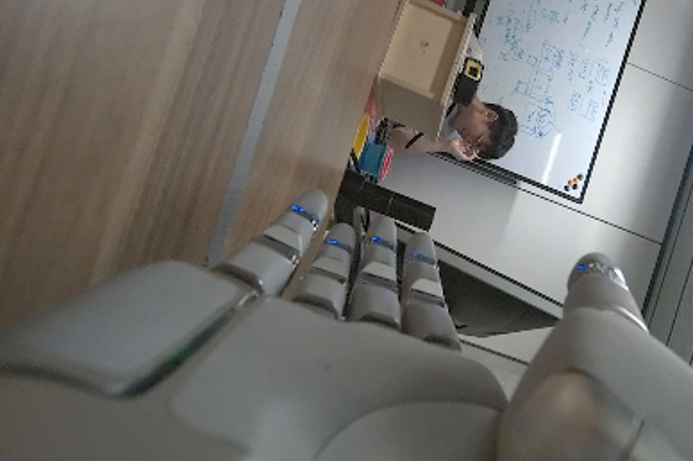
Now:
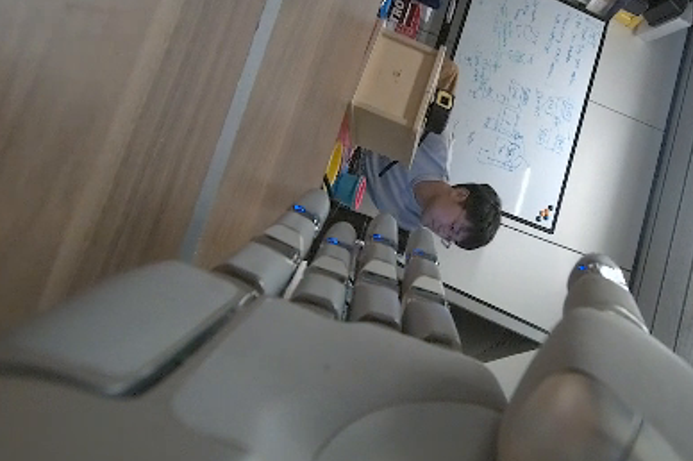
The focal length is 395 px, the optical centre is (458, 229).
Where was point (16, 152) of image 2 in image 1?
[50, 173]
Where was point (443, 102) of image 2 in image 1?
[472, 73]
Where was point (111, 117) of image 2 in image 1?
[139, 126]
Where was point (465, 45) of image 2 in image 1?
[496, 4]
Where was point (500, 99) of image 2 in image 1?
[532, 61]
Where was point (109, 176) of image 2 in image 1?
[140, 182]
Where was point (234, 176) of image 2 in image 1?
[262, 164]
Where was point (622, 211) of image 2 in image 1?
[656, 181]
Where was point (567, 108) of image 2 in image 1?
[602, 71]
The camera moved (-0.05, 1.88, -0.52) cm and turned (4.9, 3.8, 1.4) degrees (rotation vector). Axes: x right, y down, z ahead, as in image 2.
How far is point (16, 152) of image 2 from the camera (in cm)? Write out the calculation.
Same point in image 1: (50, 173)
Lens distortion: small
With the camera's turn undone = (50, 173) rotated by (-4.9, -3.8, -1.4) degrees = (-6, 215)
Disparity in y = 215 - 152 = 63 px
Pixels from centre = 215 - 229 = -14 px
Depth = (focal length · move down - pixels from centre · move ahead) / disparity = (395 · 1.88 - (-14) · (-0.52)) / 63 = (742.6 - 7.28) / 63 = 735.32 / 63 = 11.7 cm
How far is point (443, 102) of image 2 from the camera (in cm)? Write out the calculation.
Same point in image 1: (472, 73)
Lens distortion: small, but non-square pixels can throw off triangulation
Estimated depth ≈ 67.2 cm
